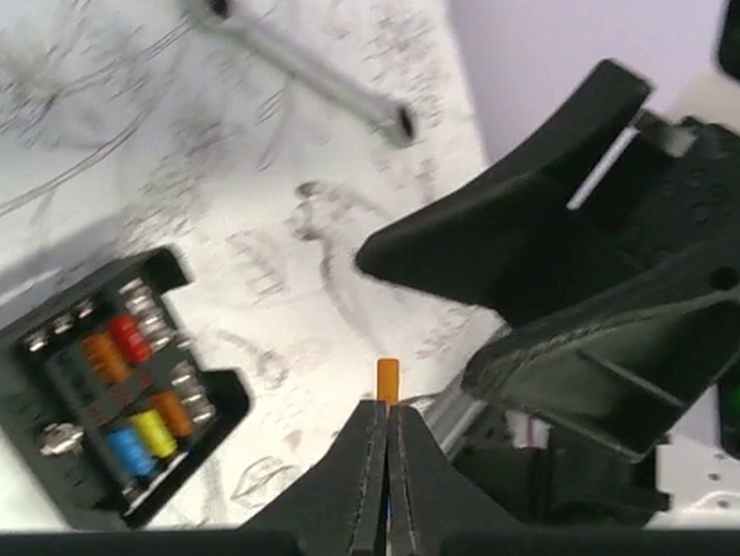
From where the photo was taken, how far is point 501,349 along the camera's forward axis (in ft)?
0.571

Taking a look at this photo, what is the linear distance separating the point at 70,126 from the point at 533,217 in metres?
0.199

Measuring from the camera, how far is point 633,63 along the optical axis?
2.182ft

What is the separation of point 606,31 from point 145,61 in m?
0.473

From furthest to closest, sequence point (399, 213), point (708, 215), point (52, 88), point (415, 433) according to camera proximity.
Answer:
point (399, 213)
point (52, 88)
point (708, 215)
point (415, 433)

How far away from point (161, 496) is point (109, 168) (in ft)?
0.476

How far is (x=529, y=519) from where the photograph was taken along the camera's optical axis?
0.469 m

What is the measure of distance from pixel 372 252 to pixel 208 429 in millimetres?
140

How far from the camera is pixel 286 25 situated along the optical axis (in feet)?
1.484

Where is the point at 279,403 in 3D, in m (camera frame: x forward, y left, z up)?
(0.387, 0.050, -0.070)

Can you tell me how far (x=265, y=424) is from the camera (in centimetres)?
37.4

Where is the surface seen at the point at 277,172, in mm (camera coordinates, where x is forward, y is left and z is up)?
(420, 54, 61)

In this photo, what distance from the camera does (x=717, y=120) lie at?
0.786 ft

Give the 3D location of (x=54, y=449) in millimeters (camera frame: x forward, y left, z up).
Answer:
(252, 114, -62)

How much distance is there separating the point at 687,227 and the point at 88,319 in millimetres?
218

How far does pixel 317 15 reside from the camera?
484 mm

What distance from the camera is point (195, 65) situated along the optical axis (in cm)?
37.7

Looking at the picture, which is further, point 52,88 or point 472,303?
point 52,88

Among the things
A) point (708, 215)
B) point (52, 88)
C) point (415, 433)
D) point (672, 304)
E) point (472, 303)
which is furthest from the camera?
point (52, 88)

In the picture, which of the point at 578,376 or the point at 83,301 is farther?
the point at 83,301

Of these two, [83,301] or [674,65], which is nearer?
[83,301]

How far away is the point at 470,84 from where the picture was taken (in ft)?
2.350

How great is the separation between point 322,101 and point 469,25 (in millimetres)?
291
